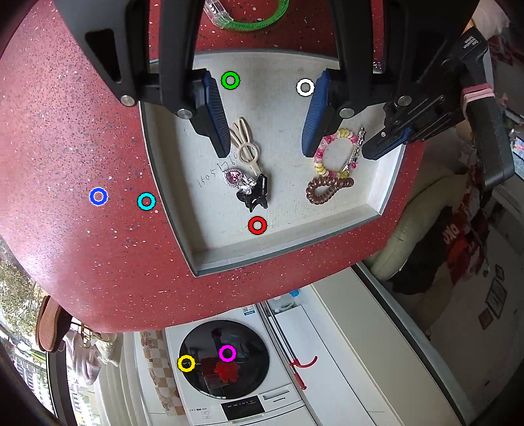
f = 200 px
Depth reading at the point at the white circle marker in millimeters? about 166 mm
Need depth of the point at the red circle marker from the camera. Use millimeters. about 242 mm
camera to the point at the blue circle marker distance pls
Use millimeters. about 146 mm
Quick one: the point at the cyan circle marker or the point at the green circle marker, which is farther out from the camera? the point at the cyan circle marker
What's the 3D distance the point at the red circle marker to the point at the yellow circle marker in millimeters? about 1081 mm
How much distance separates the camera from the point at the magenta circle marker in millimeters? about 845 mm
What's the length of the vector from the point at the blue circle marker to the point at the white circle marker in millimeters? about 226 mm
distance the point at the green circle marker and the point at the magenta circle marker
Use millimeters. about 1168 mm
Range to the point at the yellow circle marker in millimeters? about 764 mm
